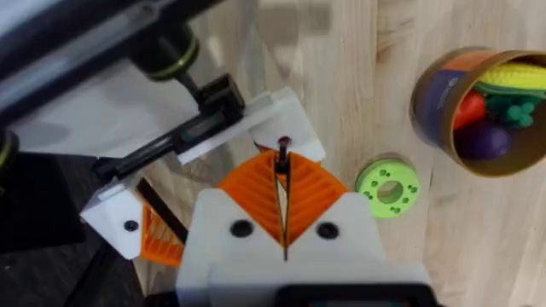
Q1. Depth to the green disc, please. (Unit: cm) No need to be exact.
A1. 45 cm.

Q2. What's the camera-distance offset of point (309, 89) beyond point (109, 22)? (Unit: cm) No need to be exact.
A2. 32 cm.

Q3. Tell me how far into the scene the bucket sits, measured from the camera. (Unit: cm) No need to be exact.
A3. 35 cm.

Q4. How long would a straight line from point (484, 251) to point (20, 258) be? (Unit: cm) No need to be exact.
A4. 172 cm.

